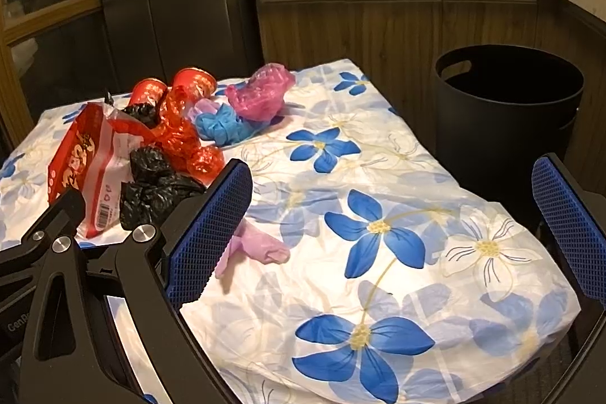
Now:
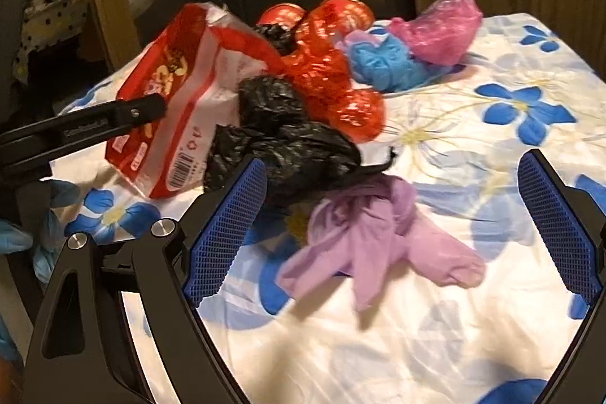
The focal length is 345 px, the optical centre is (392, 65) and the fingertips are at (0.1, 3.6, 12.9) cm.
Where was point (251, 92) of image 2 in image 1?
[138, 159]
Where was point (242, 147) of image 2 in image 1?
[139, 194]
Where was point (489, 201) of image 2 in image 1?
[291, 212]
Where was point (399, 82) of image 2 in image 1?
[232, 137]
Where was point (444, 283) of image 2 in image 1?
[266, 262]
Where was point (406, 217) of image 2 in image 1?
[240, 226]
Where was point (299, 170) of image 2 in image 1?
[172, 203]
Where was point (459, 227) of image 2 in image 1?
[273, 229]
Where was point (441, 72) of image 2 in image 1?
[263, 125]
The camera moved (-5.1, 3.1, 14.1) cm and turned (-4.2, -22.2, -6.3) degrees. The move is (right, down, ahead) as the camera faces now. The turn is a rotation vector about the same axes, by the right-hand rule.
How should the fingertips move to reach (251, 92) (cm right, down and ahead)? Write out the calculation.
In image 1: (138, 159)
Lens distortion: too large to triangulate
Depth ≈ 21.3 cm
Right of the camera ≈ -9.3 cm
Down from the camera ≈ 1.8 cm
Offset = (right, down, depth) − fingertips = (-9.3, 1.8, 21.3) − (0.1, 3.6, 12.9) = (-9.4, -1.8, 8.4) cm
Between the fingers? no
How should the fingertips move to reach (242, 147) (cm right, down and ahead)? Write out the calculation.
In image 1: (139, 194)
Lens distortion: too large to triangulate
Depth ≈ 18.4 cm
Right of the camera ≈ -8.8 cm
Down from the camera ≈ 4.8 cm
Offset = (right, down, depth) − fingertips = (-8.8, 4.8, 18.4) − (0.1, 3.6, 12.9) = (-8.9, 1.2, 5.5) cm
Between the fingers? no
